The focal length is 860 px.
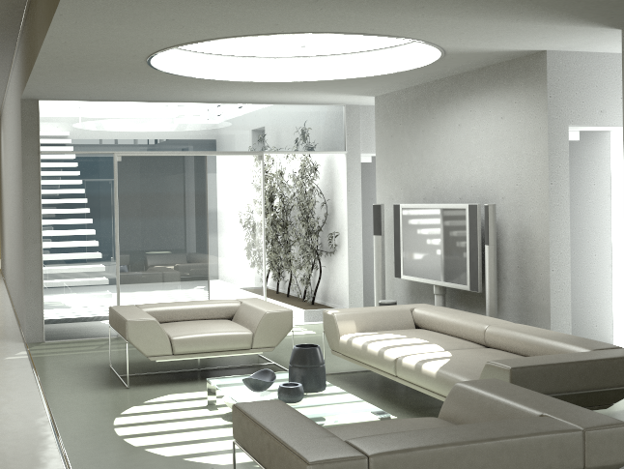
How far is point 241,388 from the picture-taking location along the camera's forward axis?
614cm

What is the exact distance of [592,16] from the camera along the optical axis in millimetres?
5704

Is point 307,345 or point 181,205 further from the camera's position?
point 181,205

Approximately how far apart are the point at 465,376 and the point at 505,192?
2568 mm

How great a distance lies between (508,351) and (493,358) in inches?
12.4

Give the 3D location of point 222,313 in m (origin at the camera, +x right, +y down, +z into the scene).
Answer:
(-0.85, 0.75, 8.08)

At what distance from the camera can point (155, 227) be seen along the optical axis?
9.80 metres

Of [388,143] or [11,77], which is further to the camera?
[11,77]

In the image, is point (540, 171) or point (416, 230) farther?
point (416, 230)

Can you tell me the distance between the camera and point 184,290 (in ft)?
32.7

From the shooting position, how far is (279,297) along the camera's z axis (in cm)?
1243

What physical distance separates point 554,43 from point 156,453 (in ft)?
13.9

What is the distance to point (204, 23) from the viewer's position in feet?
18.1

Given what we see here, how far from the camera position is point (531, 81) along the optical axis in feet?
23.5

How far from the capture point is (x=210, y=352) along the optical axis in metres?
7.30

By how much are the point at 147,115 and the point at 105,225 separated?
1356 millimetres

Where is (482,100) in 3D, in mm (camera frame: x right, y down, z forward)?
(1542, -1220, 7851)

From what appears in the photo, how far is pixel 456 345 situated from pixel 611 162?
7.41 ft

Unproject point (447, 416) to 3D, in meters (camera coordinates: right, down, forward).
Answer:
(0.69, 0.93, 4.47)

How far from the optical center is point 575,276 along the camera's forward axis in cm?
735

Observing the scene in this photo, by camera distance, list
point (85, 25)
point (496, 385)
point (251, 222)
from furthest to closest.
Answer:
point (251, 222) > point (85, 25) > point (496, 385)

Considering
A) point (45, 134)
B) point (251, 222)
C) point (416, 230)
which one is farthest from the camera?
point (251, 222)

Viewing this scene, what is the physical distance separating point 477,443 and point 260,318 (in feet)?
13.7
